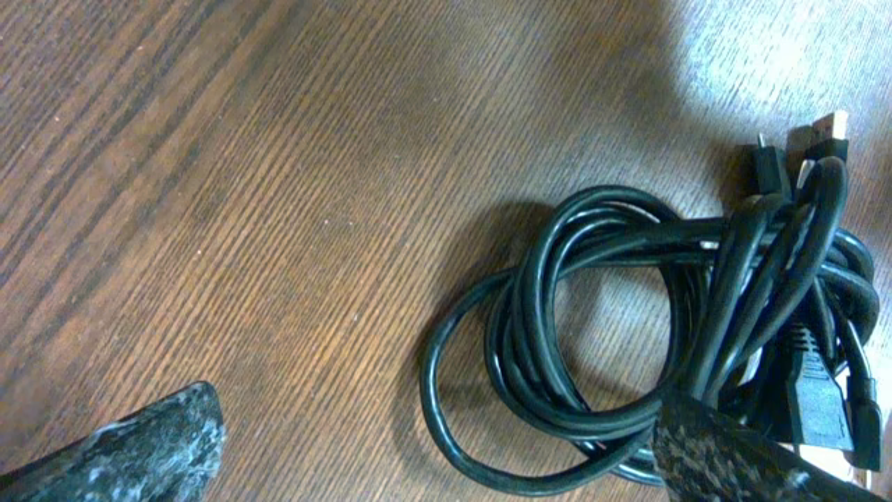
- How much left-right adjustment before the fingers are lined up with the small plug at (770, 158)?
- right 129 mm
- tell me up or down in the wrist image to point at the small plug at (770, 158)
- up
